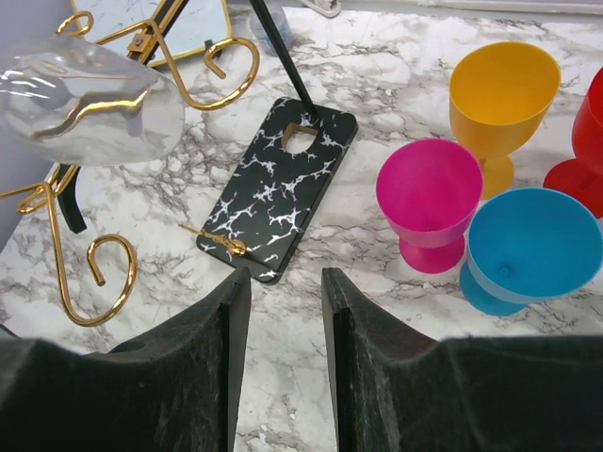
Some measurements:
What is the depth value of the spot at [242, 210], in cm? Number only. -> 52.1
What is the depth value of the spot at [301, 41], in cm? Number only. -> 61.8
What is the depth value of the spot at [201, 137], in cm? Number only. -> 61.8
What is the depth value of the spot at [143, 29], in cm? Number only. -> 29.1
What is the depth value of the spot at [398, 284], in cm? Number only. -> 43.9
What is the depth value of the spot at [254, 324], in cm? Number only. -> 48.0
